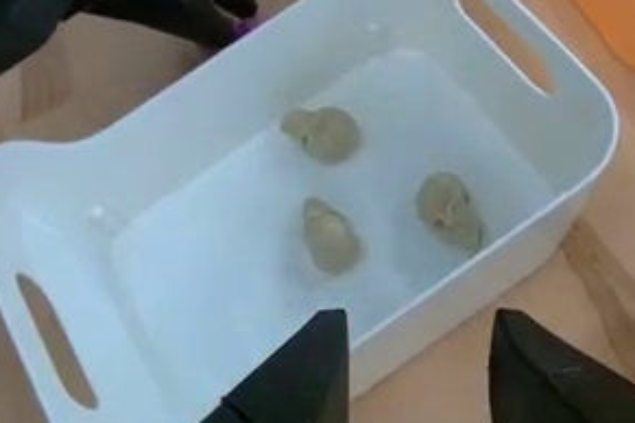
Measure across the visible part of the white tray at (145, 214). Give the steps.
Physical size: about 19.5 cm
Edges: (26, 369), (544, 29)
Size in the image = sqrt((544 - 26)^2 + (369 - 29)^2) = 620 px
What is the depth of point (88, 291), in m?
0.285
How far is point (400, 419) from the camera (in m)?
0.269
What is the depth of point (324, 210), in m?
0.290
